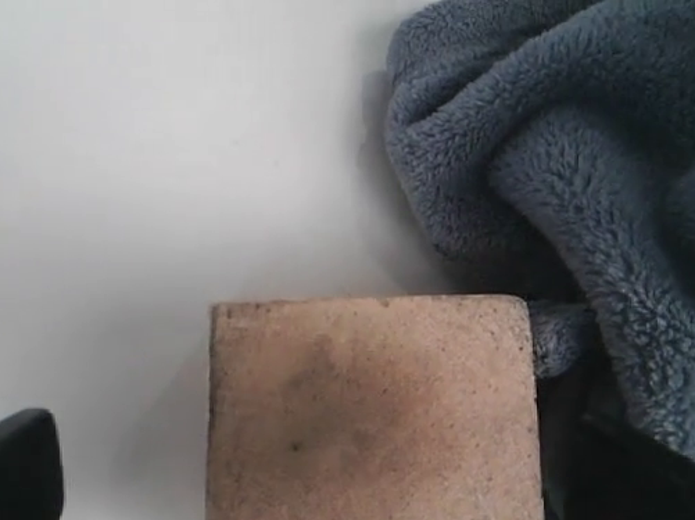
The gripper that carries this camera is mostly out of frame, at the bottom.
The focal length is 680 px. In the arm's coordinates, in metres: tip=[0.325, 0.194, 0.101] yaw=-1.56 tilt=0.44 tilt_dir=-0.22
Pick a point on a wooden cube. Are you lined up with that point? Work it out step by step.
Wooden cube: pixel (373, 495)
Going straight down, the gripper lands at: (294, 465)
Gap right in the picture ≈ 0.019 m
Gap up in the picture ≈ -0.006 m
Picture right, in the arm's axes = (cos(yaw), sin(yaw)) = (cos(-1.56), sin(-1.56)) = (0.011, -1.000)
Picture up, in the arm's axes = (-sin(yaw), cos(yaw)) = (1.000, 0.011)
Move = gap right · picture right + gap up · picture up = 0.019 · (0.011, -1.000) + (-0.006) · (1.000, 0.011) = (-0.006, -0.019) m
New position = tip + move = (0.325, 0.194) + (-0.006, -0.019) = (0.319, 0.175) m
Length of the move = √((-0.006)² + (-0.019)²) = 0.01992 m
Lined up (within 0.02 m)? 0.01992 < 0.02, so yes
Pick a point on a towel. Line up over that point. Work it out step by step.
Towel: pixel (568, 137)
Going straight down, the gripper lands at: (294, 465)
Gap right in the picture ≈ 0.083 m
Gap up in the picture ≈ 0.090 m
Picture right, in the arm's axes = (cos(yaw), sin(yaw)) = (cos(-1.56), sin(-1.56)) = (0.011, -1.000)
Picture up, in the arm's axes = (-sin(yaw), cos(yaw)) = (1.000, 0.011)
Move = gap right · picture right + gap up · picture up = 0.083 · (0.011, -1.000) + 0.090 · (1.000, 0.011) = (0.091, -0.082) m
New position = tip + move = (0.325, 0.194) + (0.091, -0.082) = (0.416, 0.112) m
Length of the move = √(0.091² + (-0.082)²) = 0.122 m
Already lined up (within 0.02 m)? 0.122 ≥ 0.02, so no
